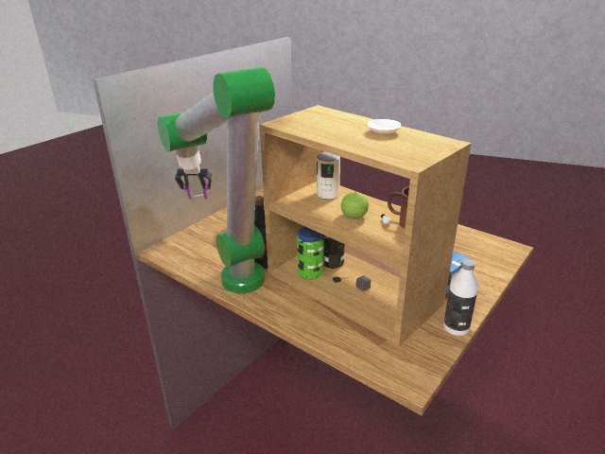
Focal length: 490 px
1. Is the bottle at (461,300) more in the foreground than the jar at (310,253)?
yes
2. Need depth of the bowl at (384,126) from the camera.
1.22 metres
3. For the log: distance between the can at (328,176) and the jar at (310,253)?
0.22 metres
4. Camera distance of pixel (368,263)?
1.51 metres
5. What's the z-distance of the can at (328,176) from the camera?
1.35 metres
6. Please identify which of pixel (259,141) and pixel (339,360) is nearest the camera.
pixel (339,360)
